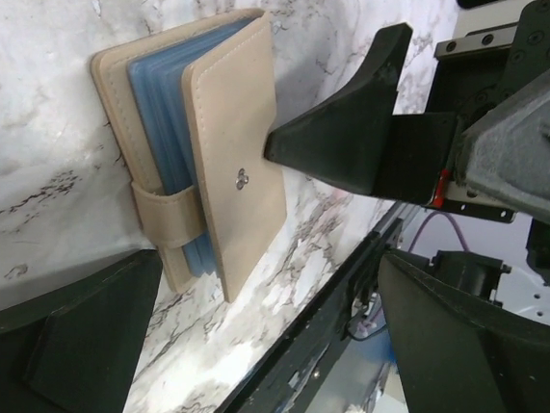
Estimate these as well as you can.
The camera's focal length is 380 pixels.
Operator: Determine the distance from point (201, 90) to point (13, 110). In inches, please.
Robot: 2.0
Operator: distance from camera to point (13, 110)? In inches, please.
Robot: 3.9
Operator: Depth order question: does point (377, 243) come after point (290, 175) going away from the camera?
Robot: yes
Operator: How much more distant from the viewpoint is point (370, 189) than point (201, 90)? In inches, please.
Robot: 3.9
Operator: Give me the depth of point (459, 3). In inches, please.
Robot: 8.5
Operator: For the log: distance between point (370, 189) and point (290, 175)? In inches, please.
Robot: 2.0
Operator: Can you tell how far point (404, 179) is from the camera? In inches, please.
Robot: 8.1
